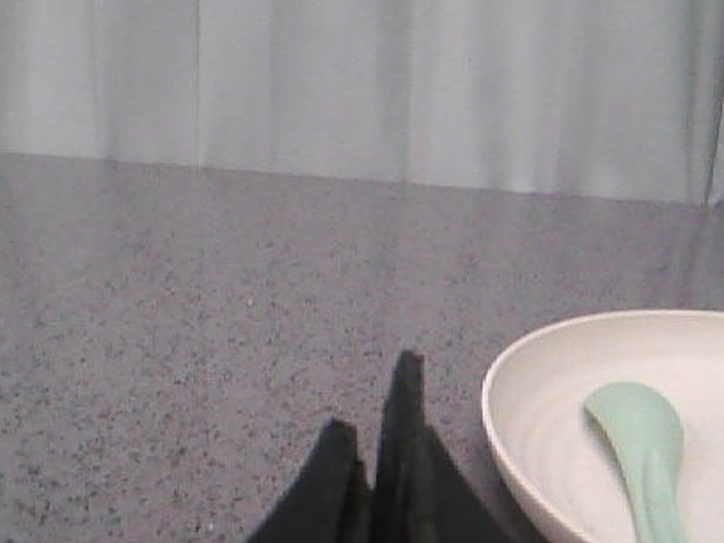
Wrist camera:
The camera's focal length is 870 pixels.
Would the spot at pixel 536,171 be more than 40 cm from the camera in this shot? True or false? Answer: true
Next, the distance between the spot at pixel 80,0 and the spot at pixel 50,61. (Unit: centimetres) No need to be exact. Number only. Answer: 6
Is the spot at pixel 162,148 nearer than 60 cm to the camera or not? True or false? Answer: false
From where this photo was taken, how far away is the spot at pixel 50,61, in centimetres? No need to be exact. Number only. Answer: 76
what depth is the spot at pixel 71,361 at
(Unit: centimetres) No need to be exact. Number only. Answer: 39
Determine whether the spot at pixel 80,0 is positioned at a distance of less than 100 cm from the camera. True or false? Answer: true
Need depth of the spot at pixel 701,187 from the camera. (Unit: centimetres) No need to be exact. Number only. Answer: 75
